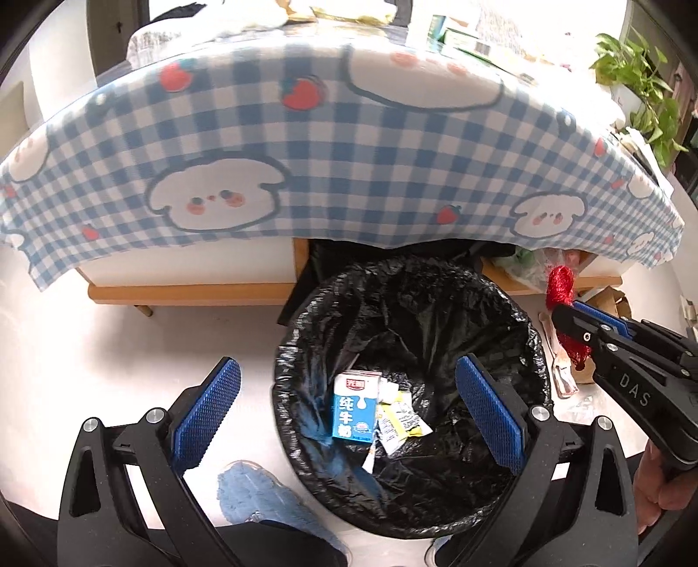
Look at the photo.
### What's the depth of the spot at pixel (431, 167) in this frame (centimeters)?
18.0 cm.

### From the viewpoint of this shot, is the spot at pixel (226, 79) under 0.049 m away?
No.

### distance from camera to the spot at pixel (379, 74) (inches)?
4.6 in.

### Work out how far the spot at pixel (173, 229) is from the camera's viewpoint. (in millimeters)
206 mm.

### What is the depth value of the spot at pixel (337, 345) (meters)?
0.305 m.

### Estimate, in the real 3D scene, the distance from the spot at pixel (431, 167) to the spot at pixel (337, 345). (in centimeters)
21.3 cm.

